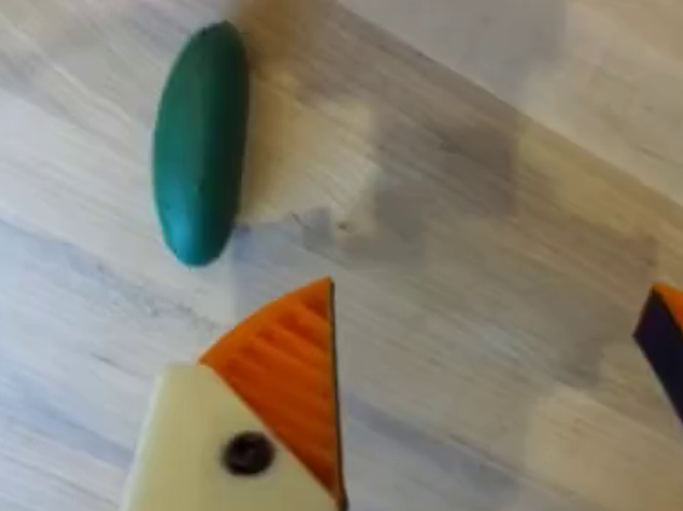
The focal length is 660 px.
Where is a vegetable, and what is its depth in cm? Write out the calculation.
Position in the image: (199, 143)
Endpoints: (196, 265), (205, 28)
Size in the image = sqrt((205 - 196)^2 + (265 - 28)^2) = 237 px
True size ≈ 9.2 cm
Depth = focal length * true size / size in the image = 660 * 9.2 / 237 = 25.6 cm
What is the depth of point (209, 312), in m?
0.30
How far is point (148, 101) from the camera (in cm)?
28.0
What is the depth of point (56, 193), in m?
0.29
